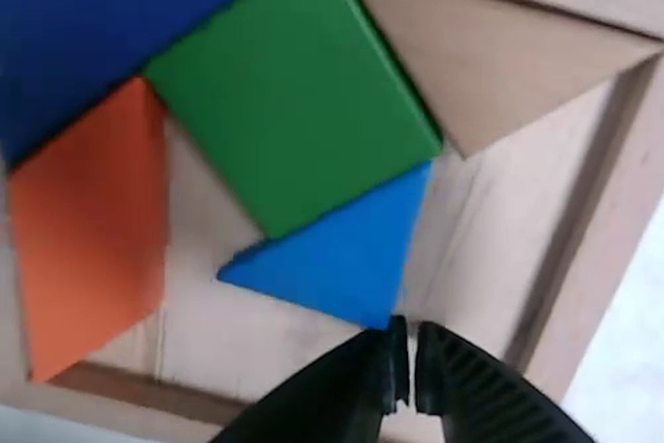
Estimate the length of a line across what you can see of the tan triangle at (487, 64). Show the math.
True size ~ 2.4 cm
Edges: (462, 151), (506, 0)
Apparent size = sqrt((506 - 462)**2 + (151 - 0)**2) = 157 px
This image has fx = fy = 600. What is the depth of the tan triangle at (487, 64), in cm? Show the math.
Depth = focal length * true size / apparent size = 600 * 2.4 / 157 = 9.2 cm
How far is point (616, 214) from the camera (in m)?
0.105
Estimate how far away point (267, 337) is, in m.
0.132
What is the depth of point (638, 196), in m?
0.103
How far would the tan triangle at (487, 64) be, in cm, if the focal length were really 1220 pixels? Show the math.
Depth = focal length * true size / apparent size = 1220 * 2.4 / 157 = 18.6 cm
